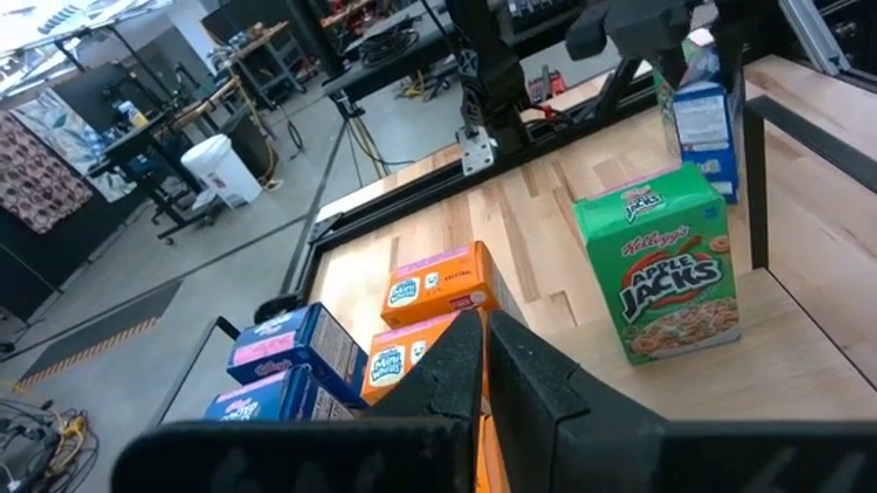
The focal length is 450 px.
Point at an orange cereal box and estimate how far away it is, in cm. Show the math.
Position in the image: (448, 282)
Endpoints: (388, 287), (503, 281)
Apparent size = √((503 - 388)² + (287 - 281)²) = 115 px
True size ≈ 7.5 cm
Depth = focal length · true size / apparent size = 450 · 7.5 / 115 = 29.3 cm
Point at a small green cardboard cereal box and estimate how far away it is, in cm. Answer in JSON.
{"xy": [652, 225], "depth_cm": 23.6}
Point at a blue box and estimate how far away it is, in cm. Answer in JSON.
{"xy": [303, 337], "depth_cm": 30.4}
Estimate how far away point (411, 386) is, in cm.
6.7
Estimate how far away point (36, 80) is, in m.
4.44
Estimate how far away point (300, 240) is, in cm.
299.1
